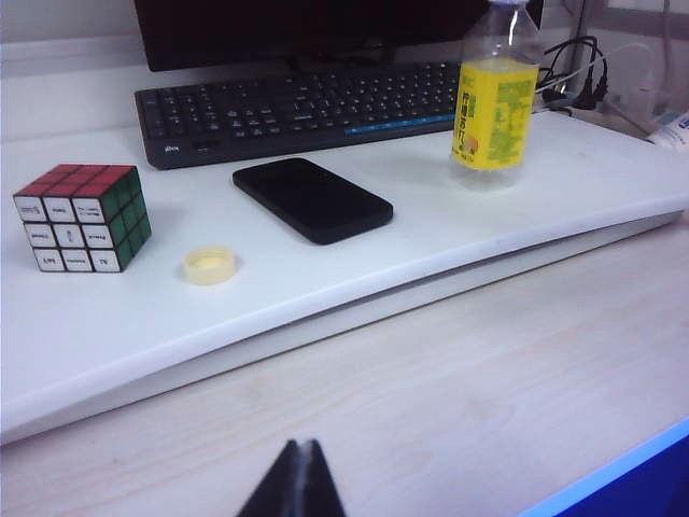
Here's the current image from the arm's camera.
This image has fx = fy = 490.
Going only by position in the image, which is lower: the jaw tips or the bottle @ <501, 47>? The jaw tips.
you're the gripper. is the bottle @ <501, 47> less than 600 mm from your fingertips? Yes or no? Yes.
